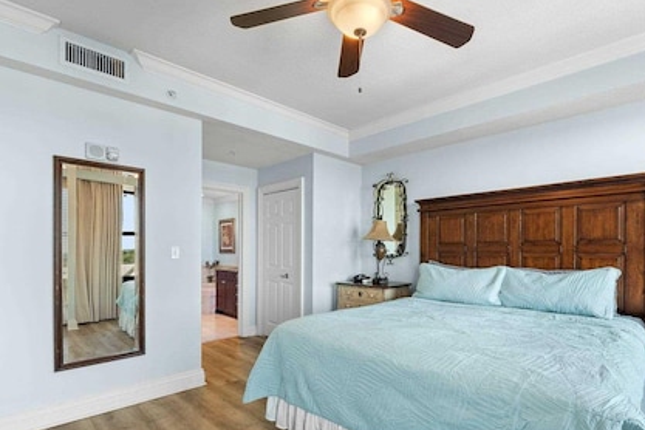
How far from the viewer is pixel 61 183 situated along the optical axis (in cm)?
291

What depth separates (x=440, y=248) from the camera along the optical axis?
12.9ft

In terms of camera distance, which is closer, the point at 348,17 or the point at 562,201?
the point at 348,17

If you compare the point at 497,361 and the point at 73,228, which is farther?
the point at 73,228

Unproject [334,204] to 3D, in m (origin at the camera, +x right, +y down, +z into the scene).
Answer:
(0.20, -0.09, 4.71)

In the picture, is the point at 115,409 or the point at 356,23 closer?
the point at 356,23

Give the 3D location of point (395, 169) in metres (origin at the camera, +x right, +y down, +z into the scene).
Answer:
(0.95, -0.54, 4.61)

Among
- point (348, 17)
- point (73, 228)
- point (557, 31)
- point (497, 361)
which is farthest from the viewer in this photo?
point (73, 228)

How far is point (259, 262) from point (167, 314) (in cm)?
220

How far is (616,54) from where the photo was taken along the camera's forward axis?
8.45 ft

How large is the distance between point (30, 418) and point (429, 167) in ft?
13.6

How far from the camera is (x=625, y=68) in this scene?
2.54 m

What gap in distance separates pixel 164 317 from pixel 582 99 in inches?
154

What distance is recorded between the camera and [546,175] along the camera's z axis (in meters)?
3.25

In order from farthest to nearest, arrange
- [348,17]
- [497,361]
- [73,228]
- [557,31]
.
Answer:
[73,228] > [557,31] > [348,17] > [497,361]

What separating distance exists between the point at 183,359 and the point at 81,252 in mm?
1210

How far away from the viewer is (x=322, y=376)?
6.58 feet

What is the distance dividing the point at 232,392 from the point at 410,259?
242cm

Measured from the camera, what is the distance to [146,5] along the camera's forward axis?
8.31ft

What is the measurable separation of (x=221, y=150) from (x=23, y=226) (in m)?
2.23

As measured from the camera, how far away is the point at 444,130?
362 centimetres

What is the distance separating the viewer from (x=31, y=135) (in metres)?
2.85

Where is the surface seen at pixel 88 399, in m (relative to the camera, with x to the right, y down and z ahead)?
(-1.75, 1.42, 2.81)
